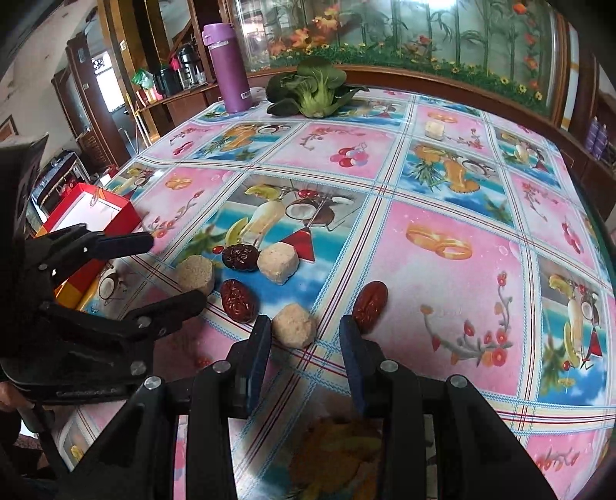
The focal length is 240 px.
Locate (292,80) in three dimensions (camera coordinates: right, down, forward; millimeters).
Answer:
(-18, -260, 271)

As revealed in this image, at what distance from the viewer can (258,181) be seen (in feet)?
0.727

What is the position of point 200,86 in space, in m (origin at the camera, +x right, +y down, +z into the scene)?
(-0.678, -1.120, 1.110)

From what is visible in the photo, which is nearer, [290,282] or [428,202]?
[290,282]

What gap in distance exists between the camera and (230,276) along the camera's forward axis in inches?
6.13

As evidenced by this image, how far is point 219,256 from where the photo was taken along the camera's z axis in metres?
0.170

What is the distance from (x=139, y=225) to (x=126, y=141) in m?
4.145

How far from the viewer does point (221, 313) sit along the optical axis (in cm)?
14.0

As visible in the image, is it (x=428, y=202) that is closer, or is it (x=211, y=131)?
(x=428, y=202)

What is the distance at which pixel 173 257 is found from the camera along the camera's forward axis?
17.6 centimetres

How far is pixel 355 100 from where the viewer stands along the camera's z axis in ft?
1.186

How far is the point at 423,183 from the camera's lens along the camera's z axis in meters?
0.195

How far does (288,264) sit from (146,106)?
210.0cm

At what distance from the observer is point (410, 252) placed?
15.0 cm

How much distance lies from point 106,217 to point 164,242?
0.486 ft

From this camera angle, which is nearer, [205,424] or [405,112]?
[205,424]

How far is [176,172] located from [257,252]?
220 millimetres

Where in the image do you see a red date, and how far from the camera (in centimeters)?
(370,306), 11.9 centimeters
